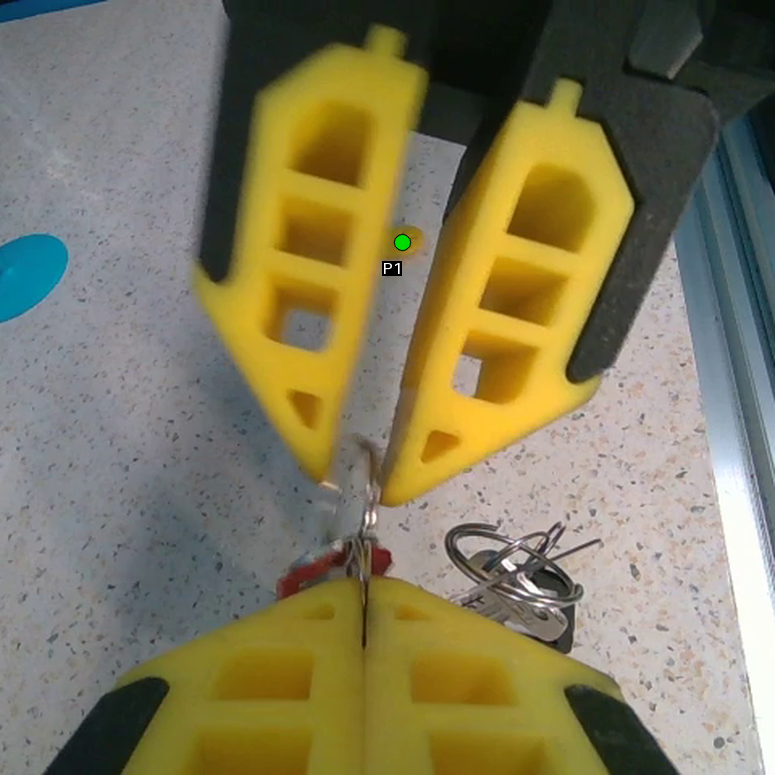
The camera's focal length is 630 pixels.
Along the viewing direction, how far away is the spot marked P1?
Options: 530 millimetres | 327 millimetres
327 millimetres
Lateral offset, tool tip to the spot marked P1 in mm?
right 18 millimetres
